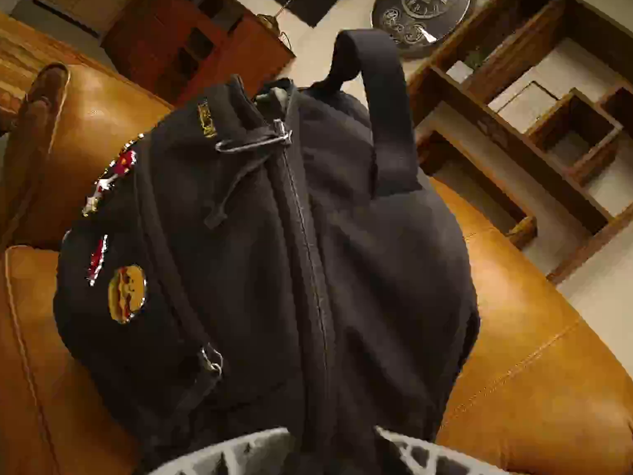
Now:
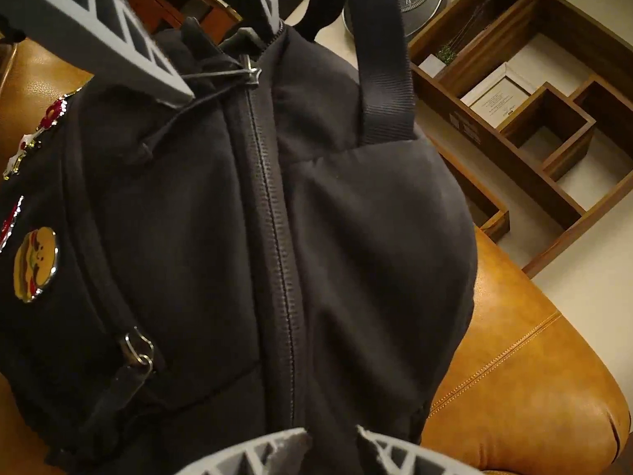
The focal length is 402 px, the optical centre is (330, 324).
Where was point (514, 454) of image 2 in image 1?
[534, 455]
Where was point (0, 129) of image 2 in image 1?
[60, 151]
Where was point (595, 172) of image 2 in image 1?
[624, 177]
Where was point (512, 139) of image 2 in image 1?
[540, 144]
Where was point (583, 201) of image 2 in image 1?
[610, 206]
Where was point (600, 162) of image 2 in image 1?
[629, 166]
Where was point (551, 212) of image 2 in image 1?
[578, 216]
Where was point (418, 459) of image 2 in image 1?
on the gripper
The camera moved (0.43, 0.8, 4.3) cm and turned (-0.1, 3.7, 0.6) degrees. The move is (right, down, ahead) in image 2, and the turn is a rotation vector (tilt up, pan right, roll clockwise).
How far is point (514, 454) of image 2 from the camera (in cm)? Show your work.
Same point in image 1: (534, 455)
Lens distortion: too large to triangulate
Estimated depth ≈ 70.6 cm
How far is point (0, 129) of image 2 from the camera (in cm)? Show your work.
Same point in image 1: (60, 151)
Lens distortion: too large to triangulate
Estimated depth ≈ 35.0 cm
